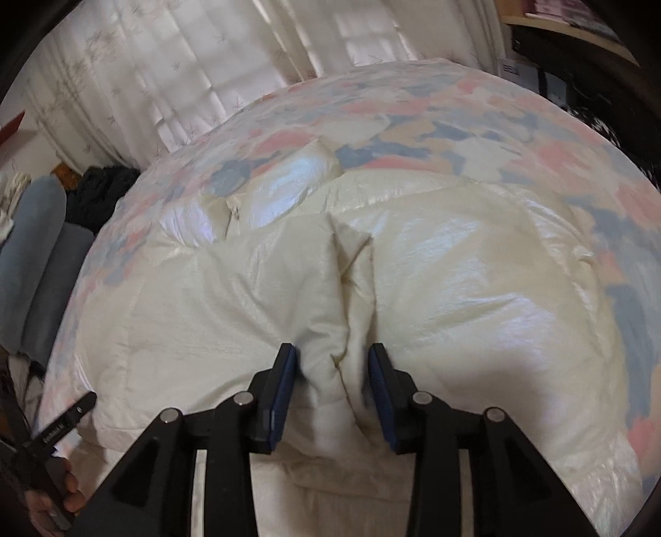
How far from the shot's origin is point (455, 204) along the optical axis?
0.475 feet

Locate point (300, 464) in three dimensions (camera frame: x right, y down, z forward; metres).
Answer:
(-0.016, 0.093, 0.107)

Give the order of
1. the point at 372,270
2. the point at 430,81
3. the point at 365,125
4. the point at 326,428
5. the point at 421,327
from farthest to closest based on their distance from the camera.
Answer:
the point at 430,81 → the point at 365,125 → the point at 372,270 → the point at 421,327 → the point at 326,428

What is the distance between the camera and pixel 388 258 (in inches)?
5.62

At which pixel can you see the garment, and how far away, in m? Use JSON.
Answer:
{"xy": [330, 330], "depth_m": 0.112}

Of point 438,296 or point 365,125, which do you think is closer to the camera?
point 438,296

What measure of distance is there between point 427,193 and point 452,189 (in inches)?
0.76

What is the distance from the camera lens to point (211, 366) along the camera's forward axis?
0.132 meters

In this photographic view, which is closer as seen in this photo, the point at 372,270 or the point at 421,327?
the point at 421,327

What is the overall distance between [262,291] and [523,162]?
323 mm

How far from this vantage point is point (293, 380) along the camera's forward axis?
0.101 metres

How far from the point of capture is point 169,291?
0.566ft

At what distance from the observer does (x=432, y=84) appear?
1.367 feet

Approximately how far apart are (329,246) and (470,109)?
1.358ft

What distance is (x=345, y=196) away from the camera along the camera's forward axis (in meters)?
0.220

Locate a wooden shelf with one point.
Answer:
(582, 34)

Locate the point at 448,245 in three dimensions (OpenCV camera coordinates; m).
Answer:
(0.066, -0.022, 0.131)

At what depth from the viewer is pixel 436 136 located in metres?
0.291

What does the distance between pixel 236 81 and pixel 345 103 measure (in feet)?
2.464
